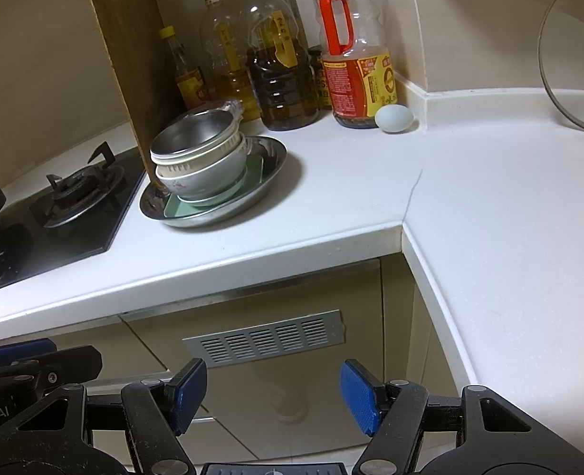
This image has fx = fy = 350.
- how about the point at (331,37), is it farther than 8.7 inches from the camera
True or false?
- True.
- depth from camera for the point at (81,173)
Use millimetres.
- 668 millimetres from the camera.
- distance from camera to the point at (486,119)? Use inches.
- I'd estimate 19.8 inches.
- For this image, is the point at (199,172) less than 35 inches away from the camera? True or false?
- True.
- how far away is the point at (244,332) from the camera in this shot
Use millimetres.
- 487 millimetres, roughly.
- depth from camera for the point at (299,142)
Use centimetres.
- It's roughly 57.1 centimetres from the lens.
